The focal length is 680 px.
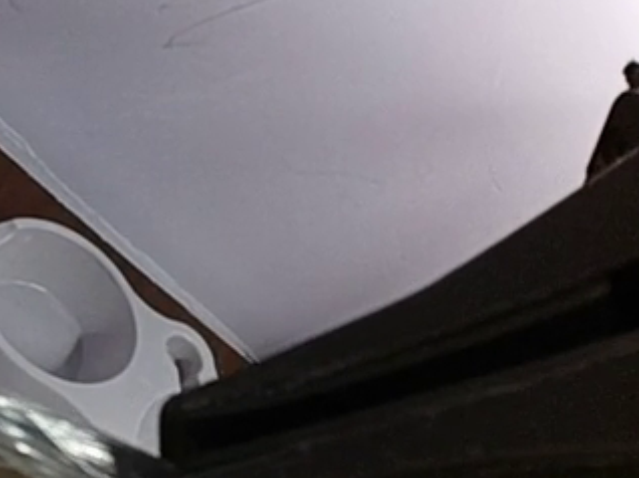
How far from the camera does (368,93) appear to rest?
564 mm

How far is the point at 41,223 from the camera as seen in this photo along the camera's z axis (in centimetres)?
44.8

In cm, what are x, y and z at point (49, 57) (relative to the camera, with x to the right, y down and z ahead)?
(-24.0, -16.6, 55.9)

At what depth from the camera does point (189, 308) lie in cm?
65.8

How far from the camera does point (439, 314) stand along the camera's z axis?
7.3cm

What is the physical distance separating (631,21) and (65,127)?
1.684 ft

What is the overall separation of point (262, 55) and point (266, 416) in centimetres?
51.3

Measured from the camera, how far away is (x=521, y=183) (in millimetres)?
597

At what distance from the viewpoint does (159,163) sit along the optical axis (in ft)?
1.988

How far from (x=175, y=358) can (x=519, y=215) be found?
0.337 meters

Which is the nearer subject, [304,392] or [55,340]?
[304,392]

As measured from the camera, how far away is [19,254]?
0.444 metres

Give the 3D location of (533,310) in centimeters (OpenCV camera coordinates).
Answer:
(2.4, 0.8, 7.2)

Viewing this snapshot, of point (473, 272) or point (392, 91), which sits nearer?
point (473, 272)

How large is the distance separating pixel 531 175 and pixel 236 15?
29.4cm

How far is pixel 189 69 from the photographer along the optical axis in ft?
1.841

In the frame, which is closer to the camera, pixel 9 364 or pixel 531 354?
pixel 531 354

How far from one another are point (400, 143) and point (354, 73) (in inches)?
2.95

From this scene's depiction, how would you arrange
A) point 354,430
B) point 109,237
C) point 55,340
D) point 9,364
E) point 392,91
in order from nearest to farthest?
point 354,430 → point 9,364 → point 55,340 → point 392,91 → point 109,237

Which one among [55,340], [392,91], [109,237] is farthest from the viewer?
[109,237]

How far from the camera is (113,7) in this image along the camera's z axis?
537mm

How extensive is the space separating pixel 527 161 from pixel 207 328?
0.330 metres

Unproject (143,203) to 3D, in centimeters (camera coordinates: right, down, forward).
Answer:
(-16.6, -3.4, 62.6)
